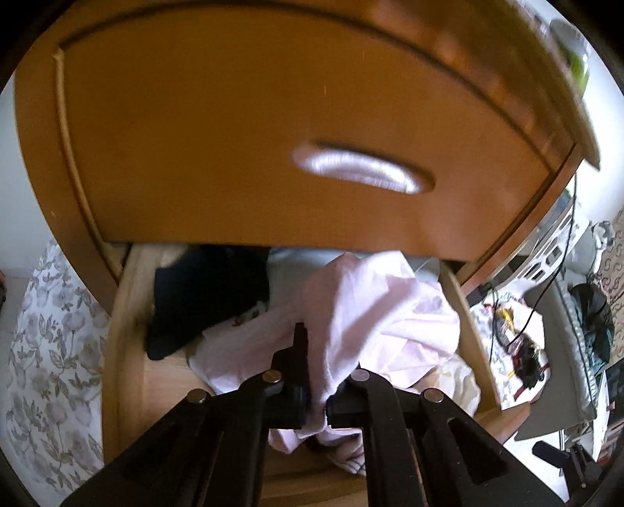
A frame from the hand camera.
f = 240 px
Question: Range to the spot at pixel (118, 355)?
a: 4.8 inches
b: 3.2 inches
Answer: a

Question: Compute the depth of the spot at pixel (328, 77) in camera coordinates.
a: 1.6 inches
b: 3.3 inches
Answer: b

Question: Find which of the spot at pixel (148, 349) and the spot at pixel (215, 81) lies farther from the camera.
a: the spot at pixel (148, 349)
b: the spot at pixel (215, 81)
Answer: a

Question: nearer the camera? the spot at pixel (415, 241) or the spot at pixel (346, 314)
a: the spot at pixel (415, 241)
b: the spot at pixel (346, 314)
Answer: b

